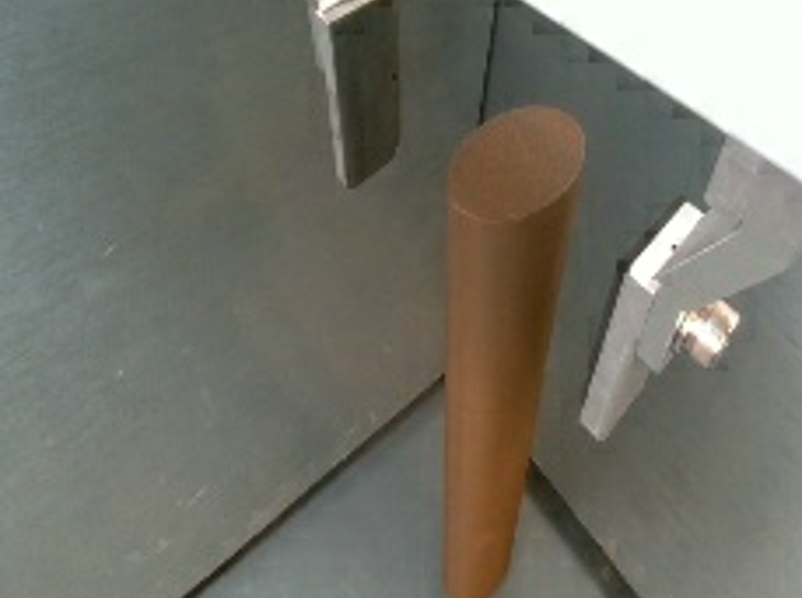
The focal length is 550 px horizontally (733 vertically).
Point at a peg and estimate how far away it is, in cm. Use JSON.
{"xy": [499, 361], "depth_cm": 12.6}
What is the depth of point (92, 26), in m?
0.19
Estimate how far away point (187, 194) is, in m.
0.21
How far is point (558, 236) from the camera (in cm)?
11.2
